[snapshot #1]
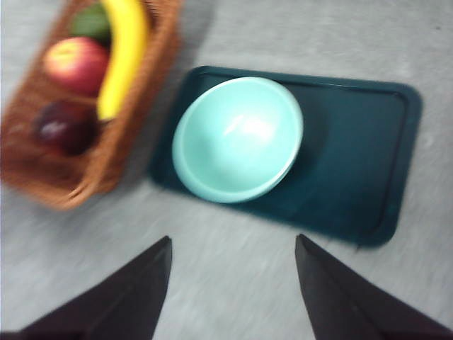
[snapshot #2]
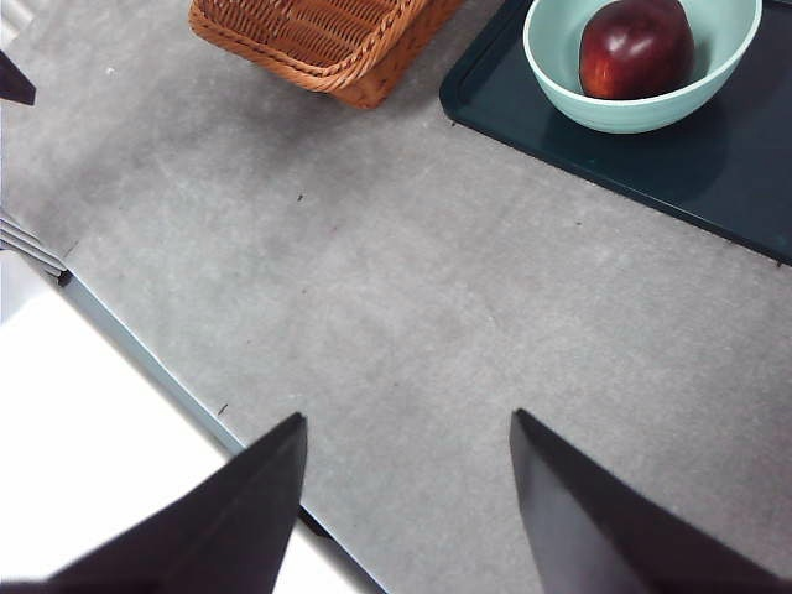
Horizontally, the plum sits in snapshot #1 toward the left.
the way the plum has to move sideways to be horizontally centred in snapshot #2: left.
